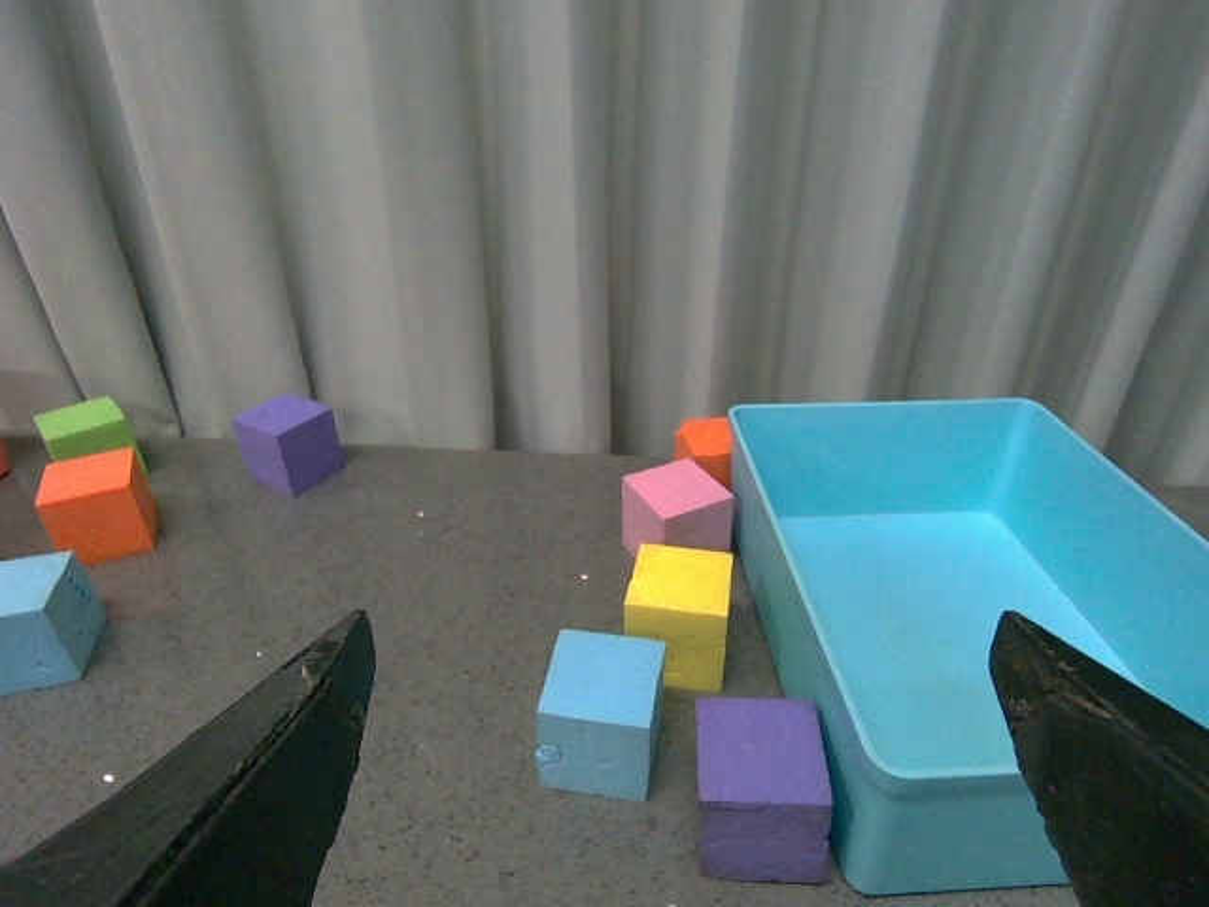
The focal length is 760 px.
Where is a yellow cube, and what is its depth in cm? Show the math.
Position in the image: (677, 596)
Opposite edges: (670, 684), (682, 548)
Apparent size = √((682 - 670)² + (684 - 548)²) = 137 px
Actual size ≈ 8.3 cm
Depth = focal length × actual size / apparent size = 760 × 8.3 / 137 = 46.0 cm
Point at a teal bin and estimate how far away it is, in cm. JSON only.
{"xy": [900, 524], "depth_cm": 60.7}
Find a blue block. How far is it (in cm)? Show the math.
Position in the image: (597, 709)
Opposite edges: (587, 792), (610, 634)
Apparent size = √((610 - 587)² + (792 - 634)²) = 160 px
Actual size ≈ 8.2 cm
Depth = focal length × actual size / apparent size = 760 × 8.2 / 160 = 38.9 cm
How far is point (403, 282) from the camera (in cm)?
63.4
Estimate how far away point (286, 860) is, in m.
0.078
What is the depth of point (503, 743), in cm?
42.9
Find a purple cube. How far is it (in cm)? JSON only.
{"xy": [288, 435], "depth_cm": 63.0}
